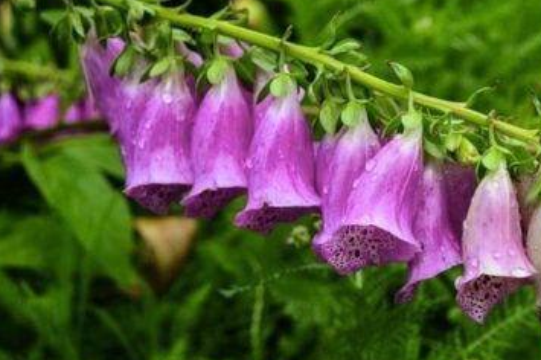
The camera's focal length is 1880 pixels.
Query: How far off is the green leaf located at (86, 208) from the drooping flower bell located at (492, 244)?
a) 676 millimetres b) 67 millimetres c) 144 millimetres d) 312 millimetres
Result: d
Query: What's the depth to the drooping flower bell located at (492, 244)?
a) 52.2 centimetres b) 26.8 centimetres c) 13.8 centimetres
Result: a
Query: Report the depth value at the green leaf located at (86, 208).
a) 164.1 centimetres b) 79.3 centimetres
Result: b
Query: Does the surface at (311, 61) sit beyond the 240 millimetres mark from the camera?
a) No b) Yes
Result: b
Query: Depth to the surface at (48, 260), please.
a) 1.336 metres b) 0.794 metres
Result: b
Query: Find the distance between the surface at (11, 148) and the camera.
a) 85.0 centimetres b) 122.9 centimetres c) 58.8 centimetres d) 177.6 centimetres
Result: a
